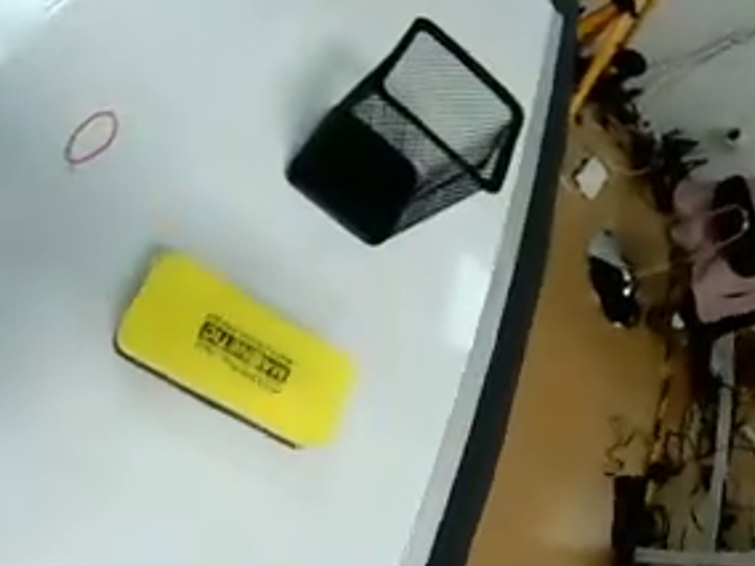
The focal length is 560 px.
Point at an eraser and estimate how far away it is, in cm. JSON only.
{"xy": [237, 346], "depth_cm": 24.5}
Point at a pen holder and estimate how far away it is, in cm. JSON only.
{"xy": [410, 128], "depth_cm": 23.1}
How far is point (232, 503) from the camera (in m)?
0.258
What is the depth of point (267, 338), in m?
0.254
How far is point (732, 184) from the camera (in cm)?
130.8
